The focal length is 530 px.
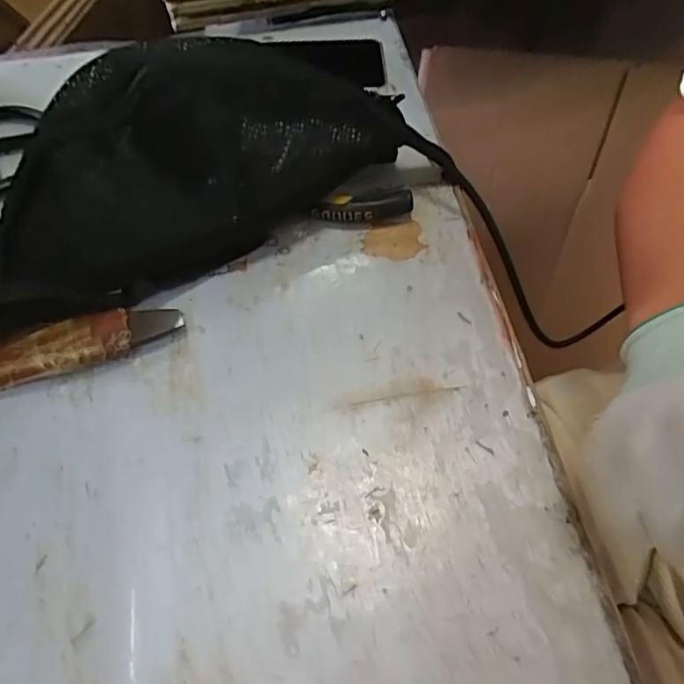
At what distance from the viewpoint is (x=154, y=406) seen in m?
0.304

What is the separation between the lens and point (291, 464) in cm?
28.1

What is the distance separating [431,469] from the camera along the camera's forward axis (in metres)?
0.275

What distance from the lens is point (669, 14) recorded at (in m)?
0.847

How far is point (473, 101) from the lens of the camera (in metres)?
0.832

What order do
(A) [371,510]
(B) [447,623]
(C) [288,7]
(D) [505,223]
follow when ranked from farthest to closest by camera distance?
(D) [505,223] > (C) [288,7] > (A) [371,510] > (B) [447,623]

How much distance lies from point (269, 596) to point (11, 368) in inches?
7.83

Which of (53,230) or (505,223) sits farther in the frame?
(505,223)

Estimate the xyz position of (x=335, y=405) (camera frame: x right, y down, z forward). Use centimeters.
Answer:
(-0.4, 3.8, 30.2)

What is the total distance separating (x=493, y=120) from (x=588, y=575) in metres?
0.771

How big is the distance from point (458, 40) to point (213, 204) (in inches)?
25.48

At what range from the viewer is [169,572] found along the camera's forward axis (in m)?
0.247

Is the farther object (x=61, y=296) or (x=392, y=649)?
(x=61, y=296)

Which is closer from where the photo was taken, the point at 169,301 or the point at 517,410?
the point at 517,410

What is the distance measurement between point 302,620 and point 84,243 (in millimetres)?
259

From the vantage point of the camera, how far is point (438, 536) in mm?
256

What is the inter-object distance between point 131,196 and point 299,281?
0.116m

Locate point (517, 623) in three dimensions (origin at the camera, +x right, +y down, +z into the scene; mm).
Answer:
(82, 132, 232)

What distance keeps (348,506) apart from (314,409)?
0.200 ft

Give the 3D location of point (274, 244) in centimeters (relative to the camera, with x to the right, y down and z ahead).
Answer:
(-4.7, -6.5, 37.5)

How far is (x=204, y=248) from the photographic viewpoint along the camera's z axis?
0.356 meters

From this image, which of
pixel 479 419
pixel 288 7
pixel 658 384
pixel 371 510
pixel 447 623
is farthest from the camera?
pixel 288 7

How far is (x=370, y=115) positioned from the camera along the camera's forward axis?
379mm
